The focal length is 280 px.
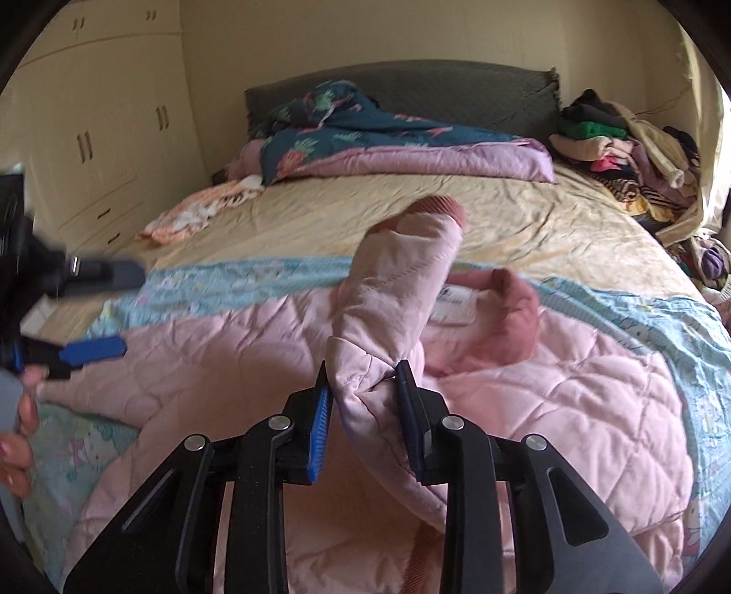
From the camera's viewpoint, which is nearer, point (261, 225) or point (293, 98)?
point (261, 225)

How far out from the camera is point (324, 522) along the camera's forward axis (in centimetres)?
14.9

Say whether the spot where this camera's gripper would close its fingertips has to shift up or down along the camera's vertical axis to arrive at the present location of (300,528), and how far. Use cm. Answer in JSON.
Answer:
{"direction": "down", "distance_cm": 12.4}

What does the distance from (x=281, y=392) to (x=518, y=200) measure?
76.2 centimetres

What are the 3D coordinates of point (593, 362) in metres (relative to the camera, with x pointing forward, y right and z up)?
(0.215, 0.241, -0.065)

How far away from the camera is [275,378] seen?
26.1cm

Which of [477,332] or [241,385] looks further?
[477,332]

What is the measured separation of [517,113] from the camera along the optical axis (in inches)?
48.63

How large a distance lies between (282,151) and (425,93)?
3.258 feet

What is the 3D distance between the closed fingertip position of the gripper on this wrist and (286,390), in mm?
149

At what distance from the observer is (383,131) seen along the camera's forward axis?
1056mm

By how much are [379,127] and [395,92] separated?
62.2cm

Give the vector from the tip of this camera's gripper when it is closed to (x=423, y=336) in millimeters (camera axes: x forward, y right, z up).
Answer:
(171, 65, -3)

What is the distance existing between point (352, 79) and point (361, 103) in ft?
1.259

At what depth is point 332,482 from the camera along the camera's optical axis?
17.6 centimetres

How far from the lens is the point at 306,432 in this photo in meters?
0.070

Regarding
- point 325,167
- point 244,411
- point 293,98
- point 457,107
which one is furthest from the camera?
point 293,98

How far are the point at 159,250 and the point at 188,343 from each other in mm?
623

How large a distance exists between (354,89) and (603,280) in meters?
1.240

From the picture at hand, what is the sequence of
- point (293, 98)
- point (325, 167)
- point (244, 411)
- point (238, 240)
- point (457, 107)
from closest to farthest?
1. point (244, 411)
2. point (238, 240)
3. point (325, 167)
4. point (457, 107)
5. point (293, 98)

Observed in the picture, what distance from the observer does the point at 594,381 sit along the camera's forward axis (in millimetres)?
191

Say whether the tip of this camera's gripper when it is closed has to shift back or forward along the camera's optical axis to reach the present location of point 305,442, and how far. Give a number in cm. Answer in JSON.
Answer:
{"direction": "back", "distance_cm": 6.3}

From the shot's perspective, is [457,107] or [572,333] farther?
[457,107]

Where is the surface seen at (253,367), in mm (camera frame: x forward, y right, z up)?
(271, -115, -70)

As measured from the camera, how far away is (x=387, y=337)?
10.1 cm

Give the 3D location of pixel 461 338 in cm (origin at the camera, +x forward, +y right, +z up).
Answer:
(28.9, 10.6, -4.2)

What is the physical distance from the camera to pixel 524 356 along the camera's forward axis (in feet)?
0.778
